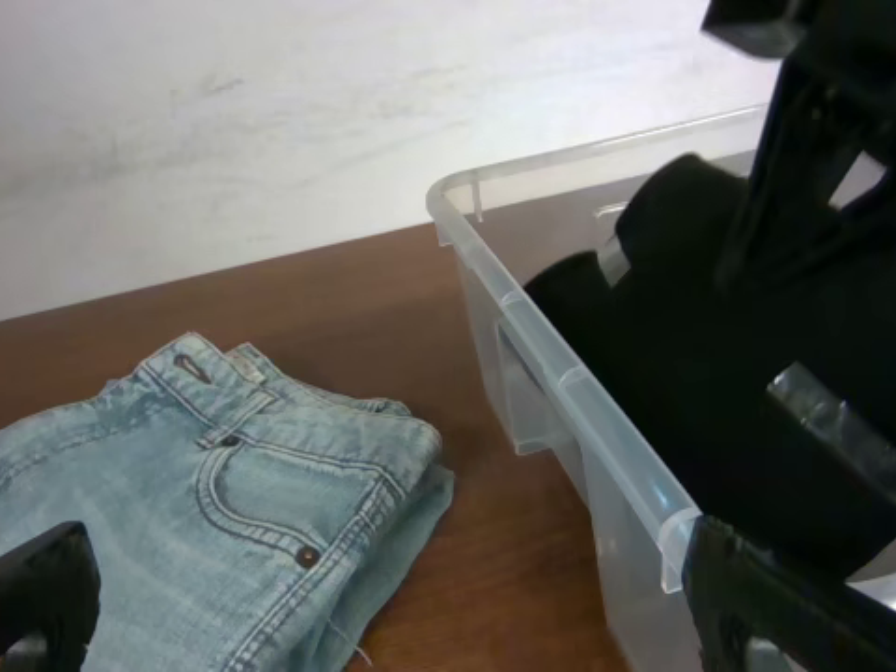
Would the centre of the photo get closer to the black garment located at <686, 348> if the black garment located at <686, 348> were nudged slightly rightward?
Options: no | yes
no
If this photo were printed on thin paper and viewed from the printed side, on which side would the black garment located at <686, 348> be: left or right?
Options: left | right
right
